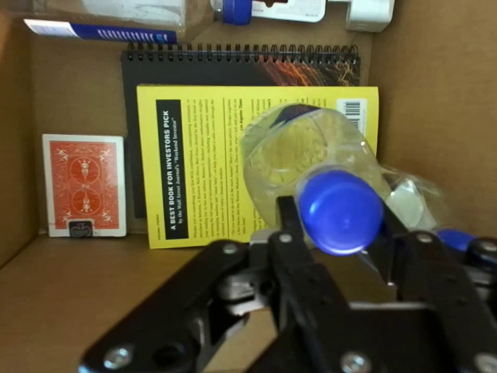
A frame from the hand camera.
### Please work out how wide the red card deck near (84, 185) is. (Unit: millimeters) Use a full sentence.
The true width of the red card deck near (84, 185) is 66 mm.

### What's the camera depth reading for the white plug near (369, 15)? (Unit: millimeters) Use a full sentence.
In camera coordinates, the white plug near (369, 15) has a depth of 313 mm.

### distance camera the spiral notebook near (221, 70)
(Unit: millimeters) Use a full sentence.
The depth of the spiral notebook near (221, 70) is 341 mm.

